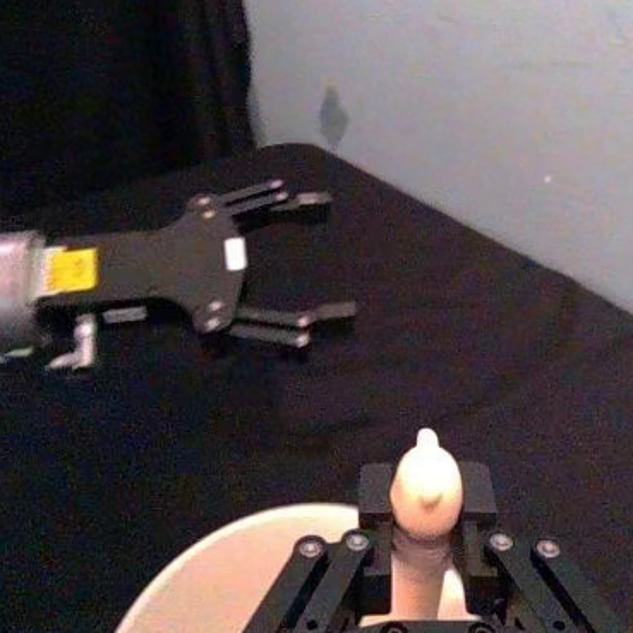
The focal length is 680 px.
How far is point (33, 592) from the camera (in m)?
0.33
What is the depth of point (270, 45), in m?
0.86
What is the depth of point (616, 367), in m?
0.45
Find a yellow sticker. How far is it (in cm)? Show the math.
Pixel: (74, 270)
Edge pixels: (47, 273), (97, 269)
Span in pixels = sqrt((97 - 47)**2 + (273 - 269)**2) = 50 px
Actual span ~ 2.2 cm
Depth = focal length * actual span / span in pixels = 680 * 2.2 / 50 = 29.9 cm
